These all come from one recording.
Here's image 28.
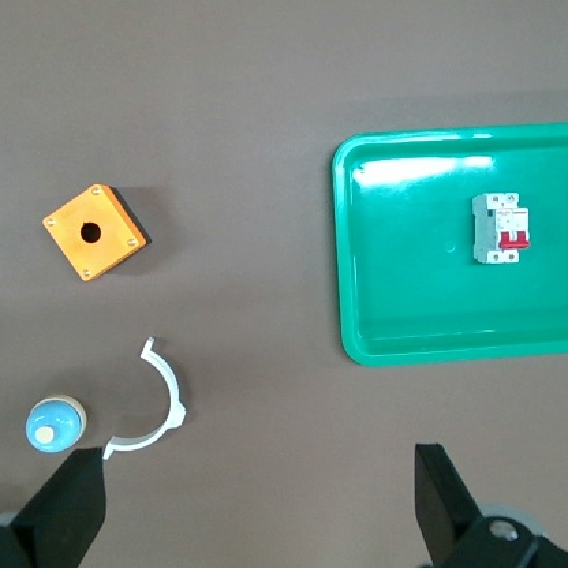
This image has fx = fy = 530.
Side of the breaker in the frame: right.
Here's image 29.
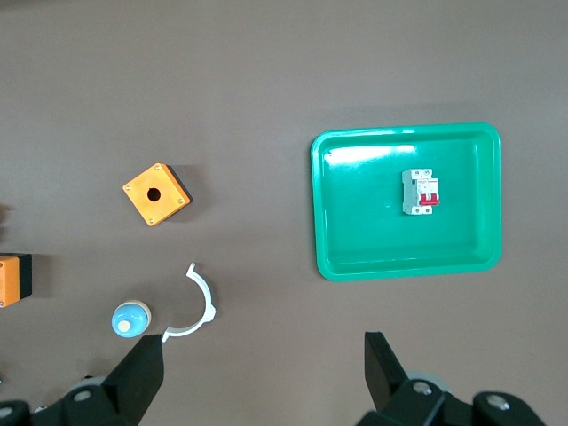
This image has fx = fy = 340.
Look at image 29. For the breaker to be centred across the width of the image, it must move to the left.
